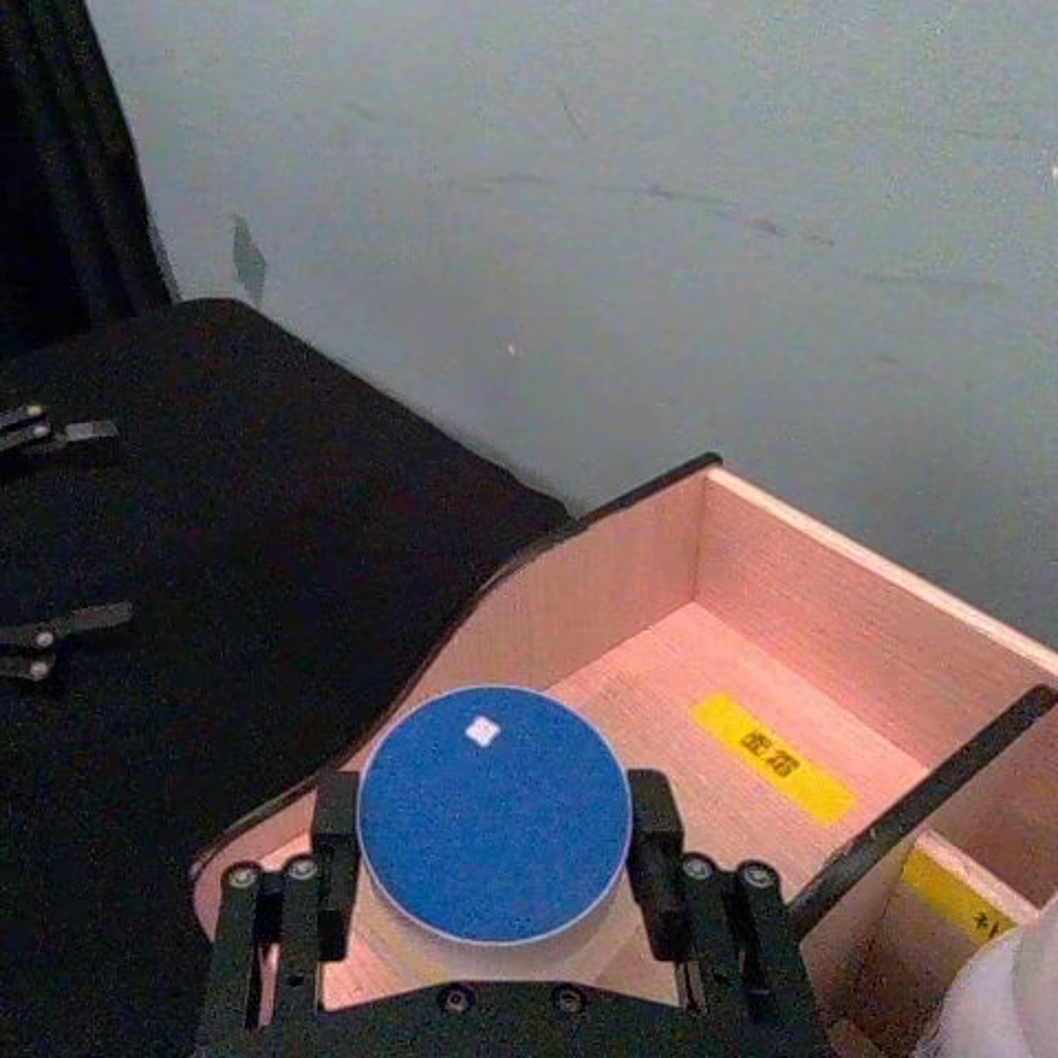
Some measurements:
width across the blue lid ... 4.7 cm
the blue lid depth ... 14.8 cm
